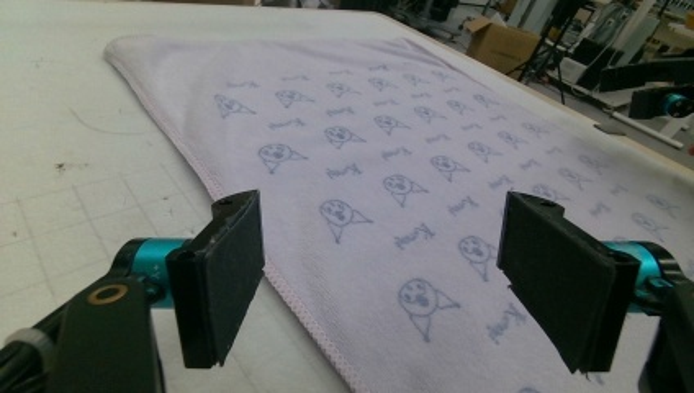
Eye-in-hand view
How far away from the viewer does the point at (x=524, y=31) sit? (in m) 2.56 meters
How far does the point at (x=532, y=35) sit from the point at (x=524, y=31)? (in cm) 6 centimeters
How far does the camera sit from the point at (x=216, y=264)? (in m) 0.07 meters
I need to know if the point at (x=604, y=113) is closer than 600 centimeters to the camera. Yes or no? yes
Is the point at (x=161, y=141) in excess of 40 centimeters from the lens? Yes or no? no
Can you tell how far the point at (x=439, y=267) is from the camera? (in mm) 181 millimeters
